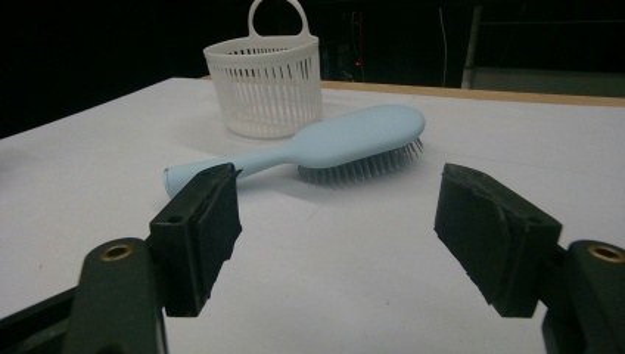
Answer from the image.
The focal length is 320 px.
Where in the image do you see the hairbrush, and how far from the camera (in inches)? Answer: (335, 142), 10 in
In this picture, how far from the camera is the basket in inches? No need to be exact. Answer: 13 in
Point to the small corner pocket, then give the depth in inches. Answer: small corner pocket not visible
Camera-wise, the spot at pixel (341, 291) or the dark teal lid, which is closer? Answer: not in the image
